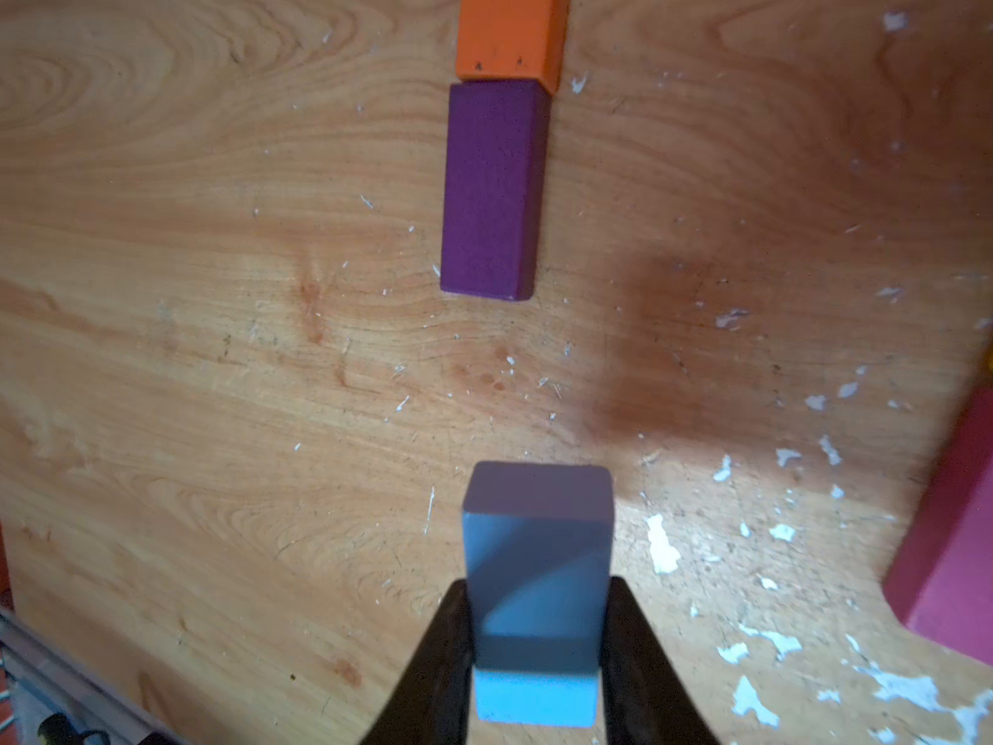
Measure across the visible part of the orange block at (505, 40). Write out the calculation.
Real size ≈ 3.2 cm
Edges: (458, 36), (563, 47)
Size in the image = √((563 − 458)² + (47 − 36)²) = 106 px
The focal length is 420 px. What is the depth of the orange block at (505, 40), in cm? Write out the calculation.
Distance = focal length × real size / size in the image = 420 × 3.2 / 106 = 12.7 cm
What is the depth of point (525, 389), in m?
0.151
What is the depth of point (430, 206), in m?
0.154
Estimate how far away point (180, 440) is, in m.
0.230
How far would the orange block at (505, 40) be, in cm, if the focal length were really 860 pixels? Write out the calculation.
Distance = focal length × real size / size in the image = 860 × 3.2 / 106 = 26.0 cm
